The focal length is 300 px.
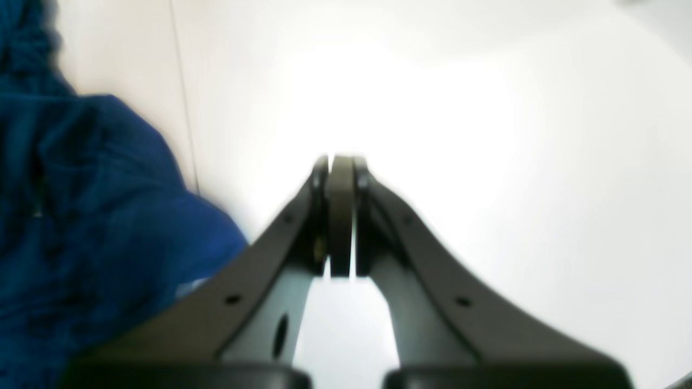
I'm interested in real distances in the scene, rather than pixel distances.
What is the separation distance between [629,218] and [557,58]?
143mm

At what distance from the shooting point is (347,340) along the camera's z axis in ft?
0.756

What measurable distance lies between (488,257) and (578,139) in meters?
0.112

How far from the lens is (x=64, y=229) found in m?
0.194

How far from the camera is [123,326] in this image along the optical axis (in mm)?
203

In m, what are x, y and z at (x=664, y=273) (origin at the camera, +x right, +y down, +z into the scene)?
(0.271, 0.067, 0.248)

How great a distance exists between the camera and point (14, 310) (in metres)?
0.197

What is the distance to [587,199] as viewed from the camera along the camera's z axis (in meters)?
0.231

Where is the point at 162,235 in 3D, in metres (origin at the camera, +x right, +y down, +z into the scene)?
(-0.122, 0.027, 0.195)

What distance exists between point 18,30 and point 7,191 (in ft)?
0.332

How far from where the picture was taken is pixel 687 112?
228 millimetres

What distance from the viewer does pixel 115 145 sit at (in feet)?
0.619

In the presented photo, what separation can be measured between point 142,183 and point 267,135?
0.284 ft

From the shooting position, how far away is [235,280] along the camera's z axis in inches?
2.39

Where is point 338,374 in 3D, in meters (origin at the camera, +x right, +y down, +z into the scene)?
(-0.006, 0.142, 0.233)

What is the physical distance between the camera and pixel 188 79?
191 millimetres

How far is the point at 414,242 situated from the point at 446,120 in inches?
6.46

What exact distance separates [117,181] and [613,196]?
363 mm
